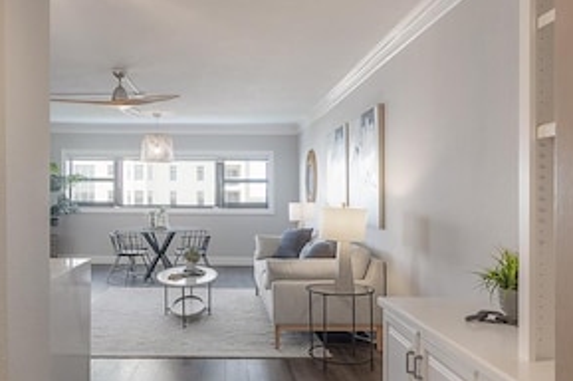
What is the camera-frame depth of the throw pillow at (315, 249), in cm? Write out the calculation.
Edge pixels: (300, 252), (337, 251)
Actual size parallel to the image plane ≈ 34.6 cm
Apparent size = √((337 − 300)² + (252 − 251)²) = 37 px
Focal length ≈ 650 px
Depth = focal length × actual size / apparent size = 650 × 34.6 / 37 = 607.8 cm
